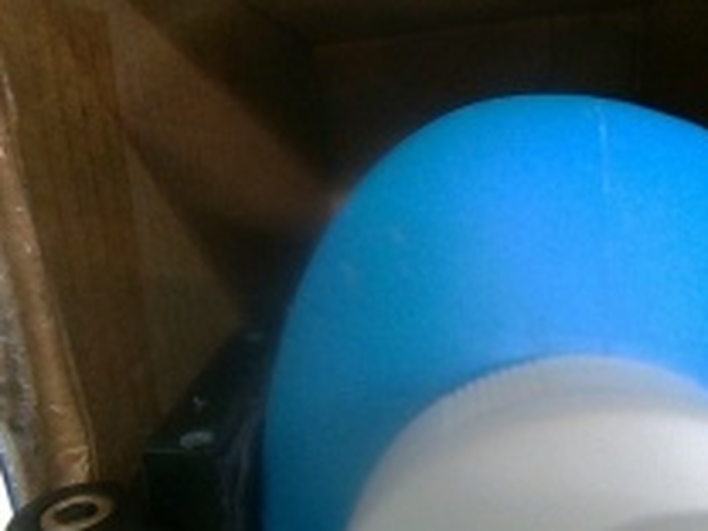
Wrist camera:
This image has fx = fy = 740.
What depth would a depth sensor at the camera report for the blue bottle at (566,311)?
71mm
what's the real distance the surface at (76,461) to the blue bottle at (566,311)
48mm
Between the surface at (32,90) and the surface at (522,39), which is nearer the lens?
the surface at (32,90)
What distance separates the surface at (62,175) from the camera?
79mm
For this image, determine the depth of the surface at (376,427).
74mm
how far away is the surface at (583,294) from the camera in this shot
71mm
